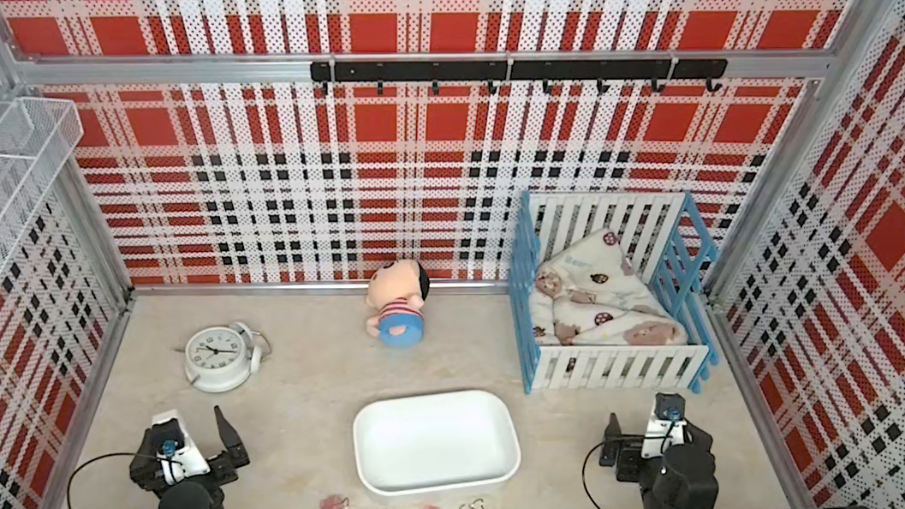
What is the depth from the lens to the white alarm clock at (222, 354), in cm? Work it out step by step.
Edge pixels: (197, 329), (247, 379)
True span ≈ 12.6 cm
Span in the image = √((247 - 197)² + (379 - 329)²) = 71 px
Focal length ≈ 630 px
Depth = focal length · true span / span in the image = 630 · 12.6 / 71 = 111.8 cm
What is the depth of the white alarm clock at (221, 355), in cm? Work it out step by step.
Edge pixels: (192, 384), (250, 326)
True span ≈ 14.4 cm
Span in the image = √((250 - 192)² + (384 - 326)²) = 82 px
Depth = focal length · true span / span in the image = 630 · 14.4 / 82 = 110.6 cm
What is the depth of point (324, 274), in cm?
128.6
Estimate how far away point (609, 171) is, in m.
1.096
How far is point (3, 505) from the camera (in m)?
0.911
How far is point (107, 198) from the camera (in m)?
1.130
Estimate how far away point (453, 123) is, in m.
1.019
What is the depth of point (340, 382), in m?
1.110
